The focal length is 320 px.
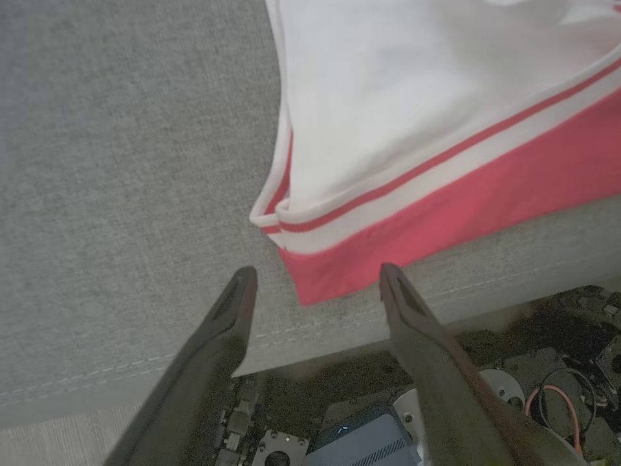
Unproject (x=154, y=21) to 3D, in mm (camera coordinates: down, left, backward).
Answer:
(-72, 53, -109)

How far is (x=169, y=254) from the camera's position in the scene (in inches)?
4.67

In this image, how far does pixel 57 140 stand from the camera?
4.28 inches

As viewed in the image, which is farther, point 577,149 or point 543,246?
point 543,246

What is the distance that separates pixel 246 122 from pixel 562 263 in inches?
6.23

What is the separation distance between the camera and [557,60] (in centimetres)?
11.2

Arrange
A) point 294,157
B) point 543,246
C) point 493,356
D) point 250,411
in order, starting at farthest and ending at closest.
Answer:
point 493,356, point 250,411, point 543,246, point 294,157

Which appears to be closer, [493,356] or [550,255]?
[550,255]

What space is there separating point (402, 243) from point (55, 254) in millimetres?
128

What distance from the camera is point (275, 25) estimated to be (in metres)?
0.112

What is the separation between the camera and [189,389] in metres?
0.062

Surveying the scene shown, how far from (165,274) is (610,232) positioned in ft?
0.675

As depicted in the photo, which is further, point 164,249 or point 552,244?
point 552,244

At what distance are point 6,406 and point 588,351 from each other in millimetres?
528

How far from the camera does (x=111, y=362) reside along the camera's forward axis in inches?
4.93

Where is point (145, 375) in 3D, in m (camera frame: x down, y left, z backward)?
(0.059, 0.069, -0.130)

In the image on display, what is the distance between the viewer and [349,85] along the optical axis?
111mm

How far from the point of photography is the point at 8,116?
10.6 cm

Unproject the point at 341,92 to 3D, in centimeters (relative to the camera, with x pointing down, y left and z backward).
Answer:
(-4.9, -1.1, -11.1)

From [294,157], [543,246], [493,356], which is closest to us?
[294,157]

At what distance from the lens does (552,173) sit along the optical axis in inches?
4.92

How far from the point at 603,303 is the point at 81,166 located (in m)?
0.541

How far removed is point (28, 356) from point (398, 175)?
0.158 metres
